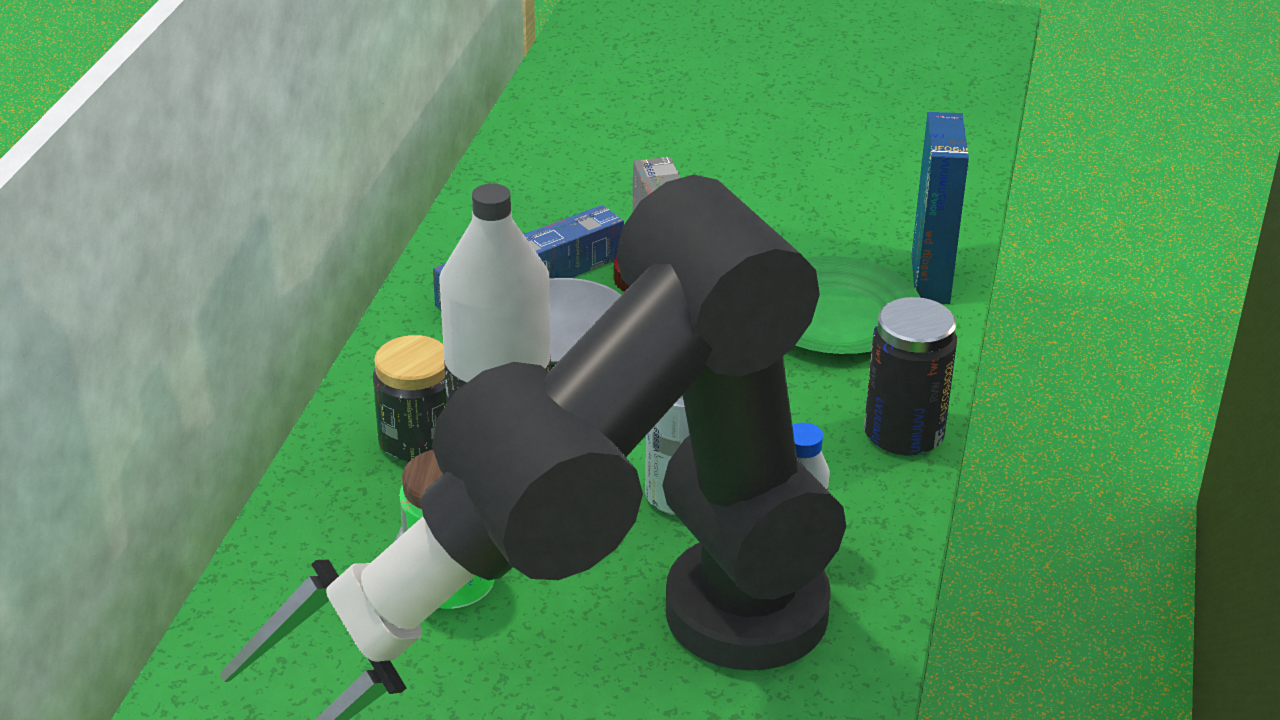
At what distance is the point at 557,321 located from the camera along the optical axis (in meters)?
1.926

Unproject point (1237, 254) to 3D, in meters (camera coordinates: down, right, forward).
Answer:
(-0.185, 1.048, 3.449)

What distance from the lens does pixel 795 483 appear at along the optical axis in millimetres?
1478

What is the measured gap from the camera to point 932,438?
1.760 meters

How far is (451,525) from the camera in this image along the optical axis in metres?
1.281

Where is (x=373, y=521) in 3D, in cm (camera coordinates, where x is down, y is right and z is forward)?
(13.9, -22.9, 169.0)

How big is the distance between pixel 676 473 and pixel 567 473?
303 mm

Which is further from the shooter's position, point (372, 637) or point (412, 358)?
point (412, 358)

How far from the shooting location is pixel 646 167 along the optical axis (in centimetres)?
184.2

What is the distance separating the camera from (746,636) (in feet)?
5.029

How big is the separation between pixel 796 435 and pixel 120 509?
1.914 feet

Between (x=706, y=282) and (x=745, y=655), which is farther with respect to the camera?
(x=745, y=655)

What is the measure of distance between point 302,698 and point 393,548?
0.854 ft

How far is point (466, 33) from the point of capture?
2459 millimetres

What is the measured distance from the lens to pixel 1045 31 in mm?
4133

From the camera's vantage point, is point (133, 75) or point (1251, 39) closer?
point (133, 75)

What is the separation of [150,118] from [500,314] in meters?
0.348
